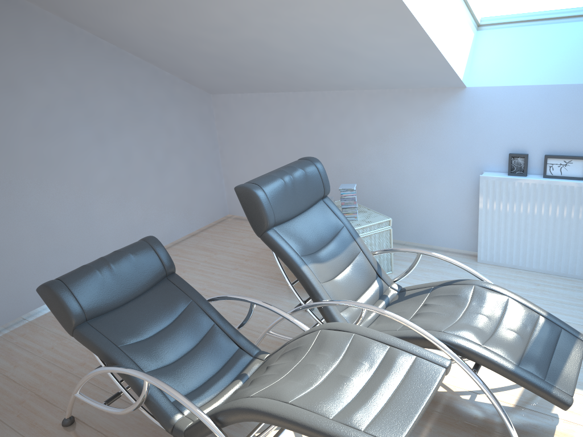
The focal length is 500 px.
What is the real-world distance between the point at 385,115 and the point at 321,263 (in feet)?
6.78

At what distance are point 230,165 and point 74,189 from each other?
1.93 meters

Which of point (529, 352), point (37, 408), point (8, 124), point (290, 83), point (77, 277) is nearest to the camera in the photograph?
point (529, 352)

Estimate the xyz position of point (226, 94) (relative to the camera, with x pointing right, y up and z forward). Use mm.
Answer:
(-722, 1383, 5640)

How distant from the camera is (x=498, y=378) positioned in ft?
9.89

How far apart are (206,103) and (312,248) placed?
3.19 m

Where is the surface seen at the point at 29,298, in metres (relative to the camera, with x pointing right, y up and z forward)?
(-2.24, -0.68, 4.32)

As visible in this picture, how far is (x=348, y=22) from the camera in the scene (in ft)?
11.1

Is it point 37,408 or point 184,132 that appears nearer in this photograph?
point 37,408

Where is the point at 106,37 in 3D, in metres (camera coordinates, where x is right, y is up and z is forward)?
(-1.66, 1.62, 4.53)

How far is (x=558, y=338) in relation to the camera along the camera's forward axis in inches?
106

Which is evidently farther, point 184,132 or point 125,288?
point 184,132

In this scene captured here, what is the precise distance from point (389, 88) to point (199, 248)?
2.55m

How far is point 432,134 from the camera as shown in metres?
4.44

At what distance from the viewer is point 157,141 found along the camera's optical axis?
5239mm

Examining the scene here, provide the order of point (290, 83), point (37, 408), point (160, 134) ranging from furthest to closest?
point (160, 134) → point (290, 83) → point (37, 408)

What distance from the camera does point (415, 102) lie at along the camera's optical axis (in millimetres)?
4429

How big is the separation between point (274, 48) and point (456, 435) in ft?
9.98

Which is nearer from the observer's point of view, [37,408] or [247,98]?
[37,408]

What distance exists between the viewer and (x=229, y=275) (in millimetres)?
4711

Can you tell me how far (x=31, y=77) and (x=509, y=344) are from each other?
4.00m

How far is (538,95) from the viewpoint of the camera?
3.86m

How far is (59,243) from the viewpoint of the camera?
4.48 metres
